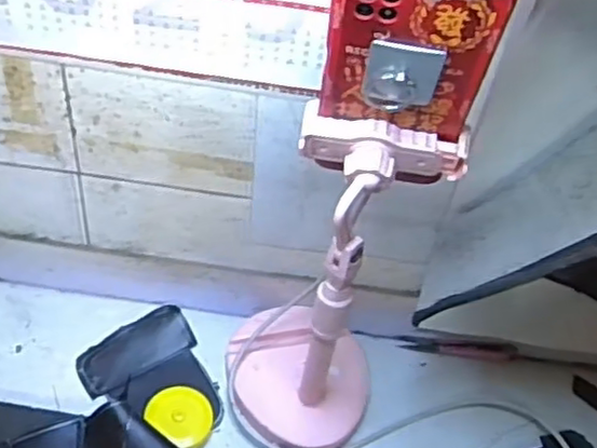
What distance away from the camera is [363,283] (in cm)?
58.2

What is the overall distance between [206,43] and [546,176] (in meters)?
0.220

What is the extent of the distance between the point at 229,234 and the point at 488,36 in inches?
11.72

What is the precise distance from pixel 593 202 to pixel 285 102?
197mm

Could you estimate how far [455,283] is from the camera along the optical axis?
0.451 m

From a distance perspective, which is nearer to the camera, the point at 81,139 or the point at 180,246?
the point at 81,139

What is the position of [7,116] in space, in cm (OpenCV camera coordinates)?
(-20.7, -7.7, 50.9)

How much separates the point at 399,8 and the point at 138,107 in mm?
235

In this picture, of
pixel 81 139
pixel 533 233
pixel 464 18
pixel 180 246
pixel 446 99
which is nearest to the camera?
pixel 464 18

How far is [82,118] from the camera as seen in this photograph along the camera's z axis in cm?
50.3

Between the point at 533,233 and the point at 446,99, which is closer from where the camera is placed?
the point at 446,99

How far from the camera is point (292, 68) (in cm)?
45.0

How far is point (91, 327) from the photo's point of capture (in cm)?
59.1

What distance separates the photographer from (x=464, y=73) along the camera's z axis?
341 millimetres

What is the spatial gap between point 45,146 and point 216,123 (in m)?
0.135

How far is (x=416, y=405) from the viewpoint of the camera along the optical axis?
574 mm

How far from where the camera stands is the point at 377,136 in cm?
38.4

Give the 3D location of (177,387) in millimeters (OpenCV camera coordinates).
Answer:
(-92, 125, 545)

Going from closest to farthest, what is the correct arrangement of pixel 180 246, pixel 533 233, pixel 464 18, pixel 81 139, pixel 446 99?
pixel 464 18 → pixel 446 99 → pixel 533 233 → pixel 81 139 → pixel 180 246

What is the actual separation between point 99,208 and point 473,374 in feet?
1.092

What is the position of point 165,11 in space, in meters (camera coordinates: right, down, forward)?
(-0.080, -0.128, 0.434)

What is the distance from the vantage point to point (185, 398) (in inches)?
21.24

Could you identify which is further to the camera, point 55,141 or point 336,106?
point 55,141
